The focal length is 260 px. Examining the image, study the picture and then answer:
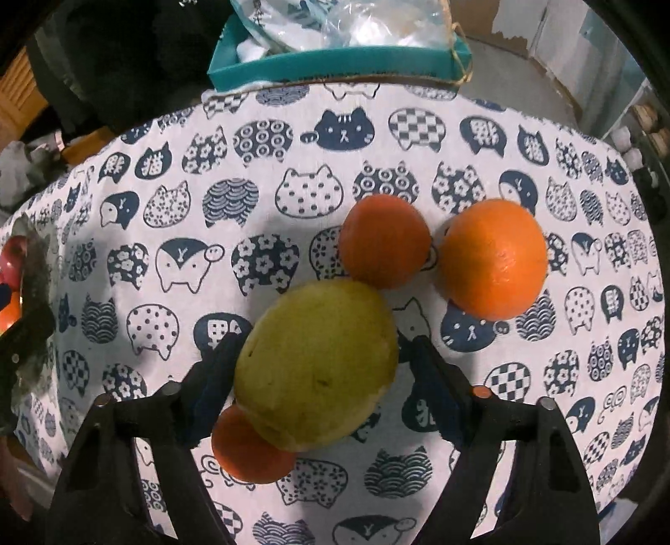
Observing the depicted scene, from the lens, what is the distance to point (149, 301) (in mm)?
142

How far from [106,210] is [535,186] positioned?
338 mm

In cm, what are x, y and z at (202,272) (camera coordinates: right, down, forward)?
(-7.4, 0.1, 14.6)

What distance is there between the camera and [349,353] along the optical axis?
0.253 feet

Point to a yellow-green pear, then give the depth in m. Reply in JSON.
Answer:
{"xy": [318, 365], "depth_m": 0.074}

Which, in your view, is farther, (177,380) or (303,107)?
(303,107)

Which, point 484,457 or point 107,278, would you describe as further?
point 107,278

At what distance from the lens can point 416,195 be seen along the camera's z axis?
149mm

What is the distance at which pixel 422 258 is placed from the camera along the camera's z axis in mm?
113

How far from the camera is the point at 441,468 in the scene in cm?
10.8

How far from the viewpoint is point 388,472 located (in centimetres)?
11.1

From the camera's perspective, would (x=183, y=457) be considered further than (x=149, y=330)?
No

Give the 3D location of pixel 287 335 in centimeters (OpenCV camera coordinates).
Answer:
(-1.1, 2.0, 7.9)

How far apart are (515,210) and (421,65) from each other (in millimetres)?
272

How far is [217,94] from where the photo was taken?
0.263 m

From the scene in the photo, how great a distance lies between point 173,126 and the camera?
0.535 ft

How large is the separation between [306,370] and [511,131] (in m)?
0.213

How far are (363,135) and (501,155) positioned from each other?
0.103 meters
